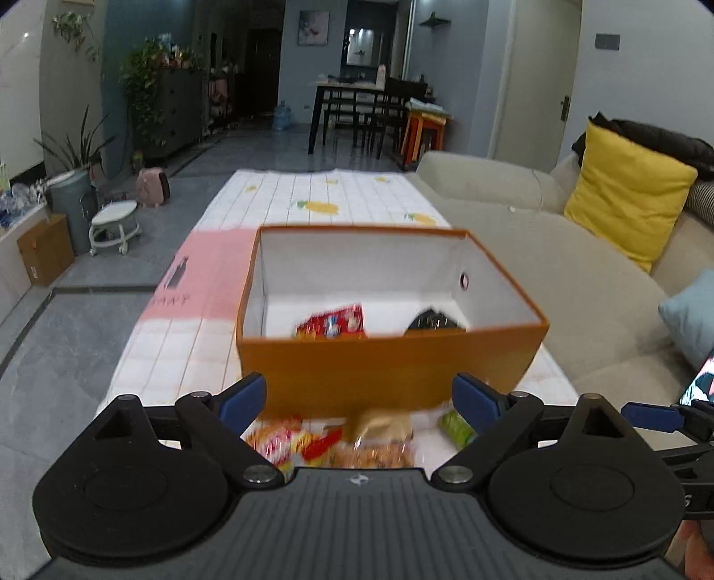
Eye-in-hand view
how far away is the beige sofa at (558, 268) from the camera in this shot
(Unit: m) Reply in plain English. 0.672 m or so.
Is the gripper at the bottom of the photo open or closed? The gripper is open, with its blue-padded fingers spread apart.
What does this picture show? It shows a robot gripper in a home living area, in front of a table with an open box and several colourful packets on it.
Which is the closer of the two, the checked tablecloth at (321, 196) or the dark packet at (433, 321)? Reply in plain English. I'd say the dark packet.
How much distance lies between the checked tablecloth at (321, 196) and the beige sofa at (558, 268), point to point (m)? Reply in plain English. I'd say 0.618 m.
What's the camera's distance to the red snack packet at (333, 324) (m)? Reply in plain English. Looks like 0.372 m.
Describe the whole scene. A black gripper with blue pads faces a table covered in a white and pink checked cloth, where an open orange and white box holds a couple of packets and more packets lie in front of it. A beige sofa with cushions is on the right. Behind the table, a grey-tiled floor leads to a dining table and chairs, with plants along the left side.
